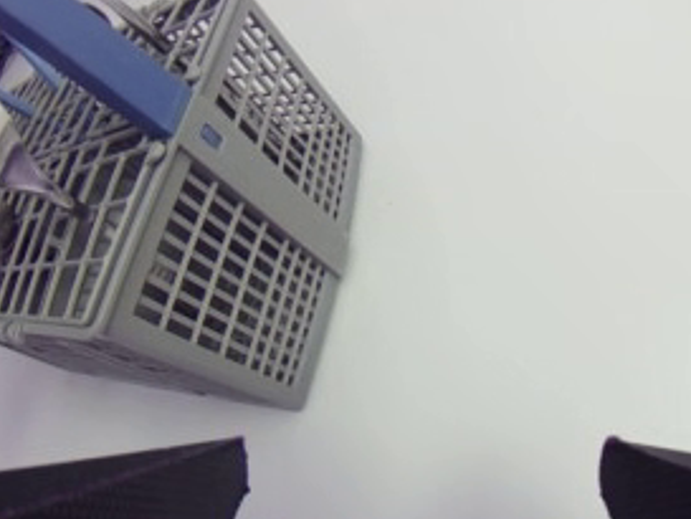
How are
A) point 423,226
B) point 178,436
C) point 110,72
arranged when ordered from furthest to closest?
1. point 178,436
2. point 423,226
3. point 110,72

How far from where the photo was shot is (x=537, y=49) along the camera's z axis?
27.2 cm

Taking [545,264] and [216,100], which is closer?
[216,100]

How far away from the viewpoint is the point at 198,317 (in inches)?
7.72

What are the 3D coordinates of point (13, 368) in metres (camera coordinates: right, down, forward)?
(-0.267, 0.079, 0.399)

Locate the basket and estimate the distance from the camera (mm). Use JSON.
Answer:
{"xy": [191, 208], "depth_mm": 190}

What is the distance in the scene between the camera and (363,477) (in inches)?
8.74

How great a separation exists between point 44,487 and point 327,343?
205 millimetres

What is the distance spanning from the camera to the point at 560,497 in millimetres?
180

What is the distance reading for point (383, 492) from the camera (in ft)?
0.704

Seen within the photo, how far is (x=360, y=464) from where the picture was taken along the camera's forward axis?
0.225 metres

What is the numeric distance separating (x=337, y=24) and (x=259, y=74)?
16.8cm

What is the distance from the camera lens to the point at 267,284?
22.6cm

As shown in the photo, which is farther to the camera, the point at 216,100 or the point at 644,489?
the point at 216,100

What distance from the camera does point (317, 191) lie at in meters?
0.249

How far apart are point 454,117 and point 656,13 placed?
12.2cm

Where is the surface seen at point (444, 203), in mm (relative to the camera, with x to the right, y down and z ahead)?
(44, -26, 259)

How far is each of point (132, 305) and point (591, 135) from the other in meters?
0.198
